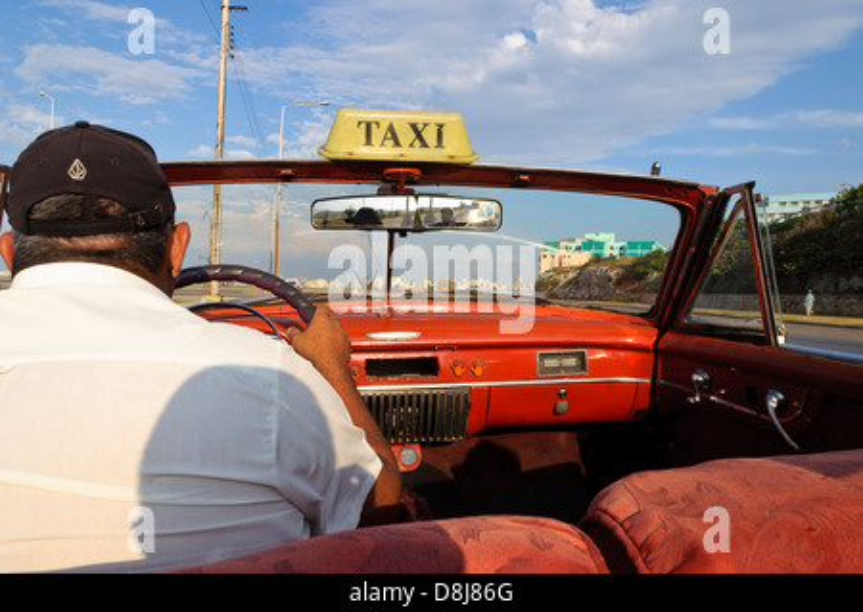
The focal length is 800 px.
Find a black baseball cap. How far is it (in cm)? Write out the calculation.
Pixel: (89, 177)
Edges: (10, 177), (169, 187)
Size in the image = √((169 − 10)² + (187 − 177)²) = 159 px
Real size ≈ 18.2 cm
Depth = focal length × real size / size in the image = 800 × 18.2 / 159 = 91.6 cm
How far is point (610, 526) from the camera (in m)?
0.75
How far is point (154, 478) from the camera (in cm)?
78.6
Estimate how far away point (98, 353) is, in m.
0.81
